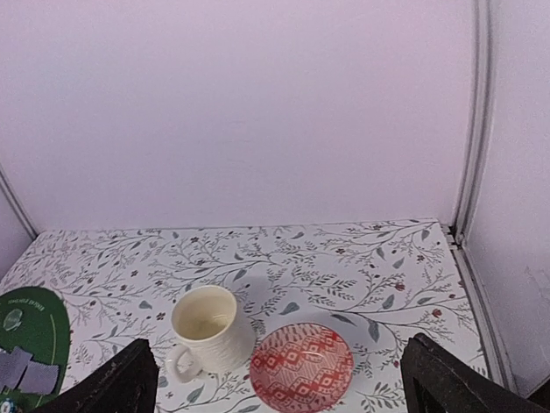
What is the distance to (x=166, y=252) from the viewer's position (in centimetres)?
58.8

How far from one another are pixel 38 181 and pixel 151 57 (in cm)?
52.5

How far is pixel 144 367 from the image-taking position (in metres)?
0.087

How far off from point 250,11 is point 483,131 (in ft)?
1.346

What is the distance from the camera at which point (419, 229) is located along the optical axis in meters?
0.515

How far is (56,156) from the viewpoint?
1.925 ft

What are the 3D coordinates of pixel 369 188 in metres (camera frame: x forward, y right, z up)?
(0.518, 0.169, 0.033)

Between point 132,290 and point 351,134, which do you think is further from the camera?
point 132,290

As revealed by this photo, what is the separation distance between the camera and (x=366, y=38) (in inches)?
14.76

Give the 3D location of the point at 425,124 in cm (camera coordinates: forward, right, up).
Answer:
(43.3, 24.5, 13.3)

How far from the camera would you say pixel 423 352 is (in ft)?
0.264

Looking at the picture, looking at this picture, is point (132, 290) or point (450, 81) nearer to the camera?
point (450, 81)

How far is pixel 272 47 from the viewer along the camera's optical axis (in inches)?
15.99

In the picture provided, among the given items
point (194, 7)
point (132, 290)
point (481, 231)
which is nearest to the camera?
point (194, 7)

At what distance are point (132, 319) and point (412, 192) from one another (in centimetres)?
54.8

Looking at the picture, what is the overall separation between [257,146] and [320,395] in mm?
392

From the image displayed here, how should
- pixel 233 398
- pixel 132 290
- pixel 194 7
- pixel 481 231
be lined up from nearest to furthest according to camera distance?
pixel 233 398 < pixel 194 7 < pixel 481 231 < pixel 132 290

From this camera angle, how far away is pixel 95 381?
6.2 centimetres

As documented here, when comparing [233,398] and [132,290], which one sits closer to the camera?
[233,398]

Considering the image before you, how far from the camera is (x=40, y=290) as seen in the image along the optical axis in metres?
0.534

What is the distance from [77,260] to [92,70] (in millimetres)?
439

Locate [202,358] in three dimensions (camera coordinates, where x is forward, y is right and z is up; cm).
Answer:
(32.9, -8.9, -18.7)

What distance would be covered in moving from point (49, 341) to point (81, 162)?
0.396m
